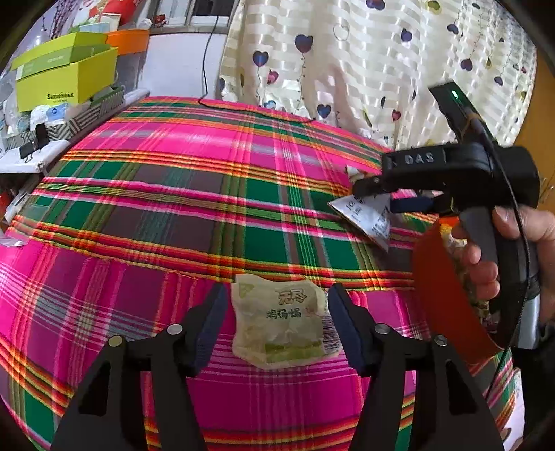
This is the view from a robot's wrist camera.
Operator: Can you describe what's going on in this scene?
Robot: Two black gripper fingers reach toward a pale packet lying on a surface covered with a colourful striped and plaid cloth. On the right, another black robot arm is over a second packet, with a hand next to it and a reddish-orange container below. Boxes are stacked at the back left, and a pale curtain with a heart pattern hangs behind.
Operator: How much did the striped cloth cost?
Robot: I can't tell what the cloth cost from a photo.
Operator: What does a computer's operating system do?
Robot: It manages the computer's hardware and lets other programs run on it.
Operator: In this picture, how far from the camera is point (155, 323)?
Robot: About 11.5 cm from the camera.
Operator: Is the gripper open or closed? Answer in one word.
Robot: Open
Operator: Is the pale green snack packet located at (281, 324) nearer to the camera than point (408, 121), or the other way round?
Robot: The closer one is the pale green snack packet located at (281, 324).
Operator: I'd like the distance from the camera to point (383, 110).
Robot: Its depth is about 56.8 cm.
